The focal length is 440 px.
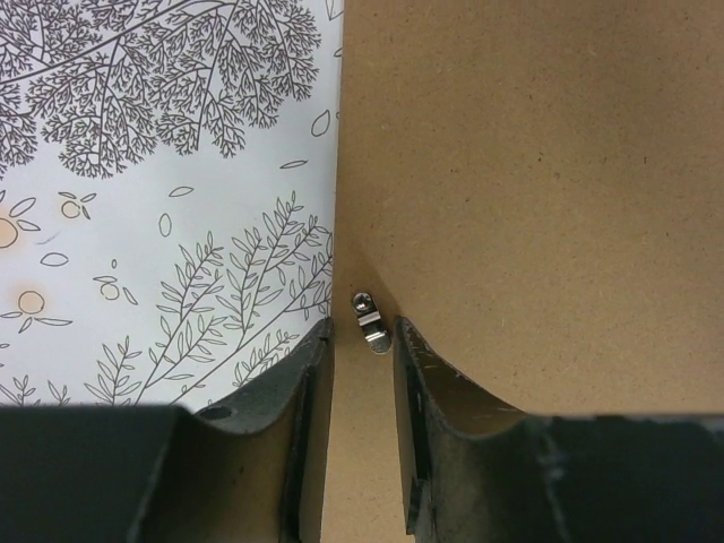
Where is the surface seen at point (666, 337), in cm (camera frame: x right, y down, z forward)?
(10.8, 2.4, 16.0)

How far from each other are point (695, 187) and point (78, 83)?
198 millimetres

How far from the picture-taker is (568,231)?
5.81 inches

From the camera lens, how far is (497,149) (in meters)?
0.140

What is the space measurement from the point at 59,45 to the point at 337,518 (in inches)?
7.32

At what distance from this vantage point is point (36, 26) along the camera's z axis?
127 mm

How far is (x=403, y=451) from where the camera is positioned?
114 mm

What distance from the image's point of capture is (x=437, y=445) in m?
0.061

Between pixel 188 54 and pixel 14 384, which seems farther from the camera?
pixel 14 384

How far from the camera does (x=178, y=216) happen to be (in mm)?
142

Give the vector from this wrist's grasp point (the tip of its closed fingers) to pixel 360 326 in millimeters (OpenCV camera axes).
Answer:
(-1, -1, 3)

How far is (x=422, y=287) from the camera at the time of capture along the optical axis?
15.0cm

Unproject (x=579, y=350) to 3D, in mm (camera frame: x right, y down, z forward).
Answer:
(76, 28, 159)

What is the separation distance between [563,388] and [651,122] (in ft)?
0.312

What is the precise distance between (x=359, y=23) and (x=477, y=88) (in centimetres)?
4.0

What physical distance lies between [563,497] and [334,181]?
0.399ft

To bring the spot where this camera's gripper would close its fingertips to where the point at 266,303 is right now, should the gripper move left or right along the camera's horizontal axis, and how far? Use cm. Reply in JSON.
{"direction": "left", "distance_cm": 3.3}

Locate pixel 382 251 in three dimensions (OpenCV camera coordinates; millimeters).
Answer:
(5, -7, 146)

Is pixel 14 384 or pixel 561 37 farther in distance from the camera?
pixel 14 384

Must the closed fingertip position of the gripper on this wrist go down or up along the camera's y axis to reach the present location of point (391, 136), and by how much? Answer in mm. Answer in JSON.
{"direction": "up", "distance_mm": 62}

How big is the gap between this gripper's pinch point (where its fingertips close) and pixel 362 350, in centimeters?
0.9

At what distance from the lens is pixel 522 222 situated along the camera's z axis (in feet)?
0.478

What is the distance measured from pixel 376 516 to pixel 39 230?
15.8 cm

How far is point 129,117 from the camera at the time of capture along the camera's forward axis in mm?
134
